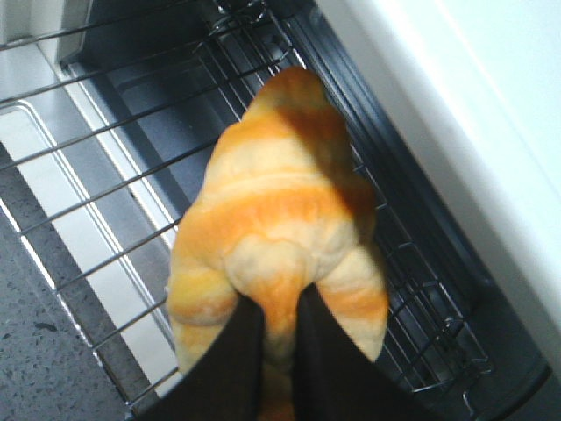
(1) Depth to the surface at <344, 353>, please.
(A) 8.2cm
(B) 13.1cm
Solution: A
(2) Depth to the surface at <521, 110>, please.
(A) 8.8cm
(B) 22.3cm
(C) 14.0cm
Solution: A
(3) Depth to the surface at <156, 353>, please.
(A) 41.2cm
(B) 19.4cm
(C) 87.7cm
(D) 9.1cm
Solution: B
